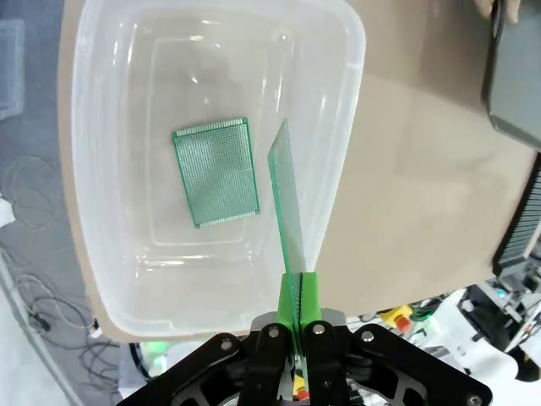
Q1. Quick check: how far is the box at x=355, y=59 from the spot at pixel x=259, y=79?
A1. approx. 11.6 cm

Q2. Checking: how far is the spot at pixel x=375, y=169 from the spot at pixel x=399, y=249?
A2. approx. 18.2 cm

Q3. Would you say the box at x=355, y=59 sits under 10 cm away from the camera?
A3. no

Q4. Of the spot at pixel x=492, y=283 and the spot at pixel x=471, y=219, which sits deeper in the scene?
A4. the spot at pixel x=492, y=283

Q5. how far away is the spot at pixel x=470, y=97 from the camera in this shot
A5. approx. 38.5 cm

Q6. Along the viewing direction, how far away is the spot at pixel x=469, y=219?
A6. approx. 53.1 cm

